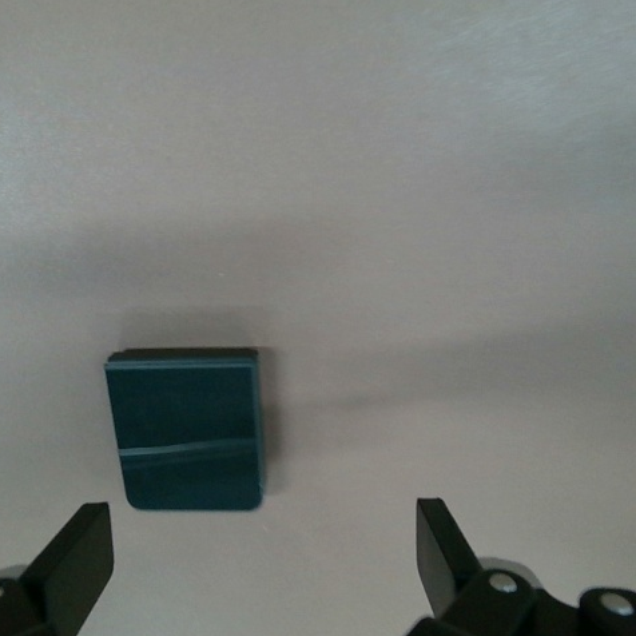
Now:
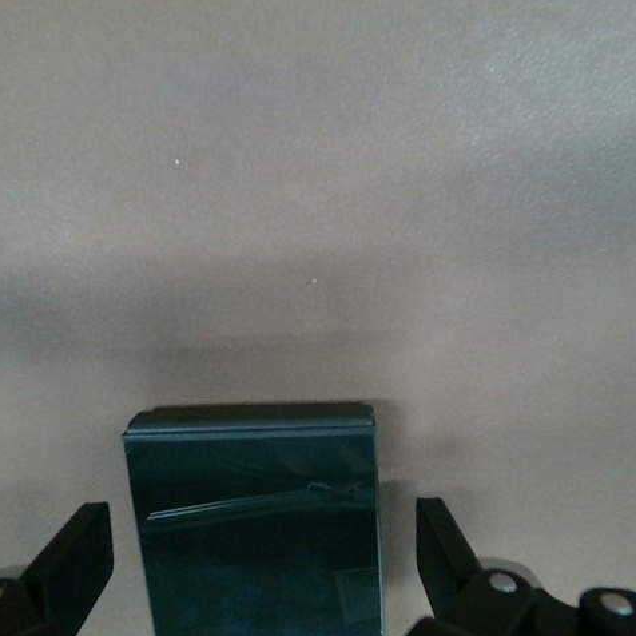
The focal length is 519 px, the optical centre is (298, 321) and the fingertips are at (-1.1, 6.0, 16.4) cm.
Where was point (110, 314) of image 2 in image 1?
[91, 272]
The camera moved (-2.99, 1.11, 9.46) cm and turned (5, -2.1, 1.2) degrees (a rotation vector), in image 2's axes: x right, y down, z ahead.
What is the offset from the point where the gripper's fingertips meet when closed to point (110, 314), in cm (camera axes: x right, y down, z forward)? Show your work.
Same point in image 1: (91, 272)
Lens distortion: small
With the camera's turn undone = (91, 272) rotated by (-5, 2.1, -1.2) degrees = (113, 322)
Parallax in y = 322 - 314 = 8 px, too small to triangulate
Depth ≈ 15.1 cm
Right of the camera = (x - centre x) * depth / focal length = (110 - 298) * 15.1 / 519 = -5.5 cm
Down from the camera = (y - centre y) * depth / focal length = (314 - 321) * 15.1 / 519 = -0.2 cm
From the fingertips = (right, down, depth) - fingertips = (-5.5, -0.2, 15.1) - (-1.1, 6.0, 16.4) = (-4.4, -6.2, -1.3) cm
Between the fingers? no
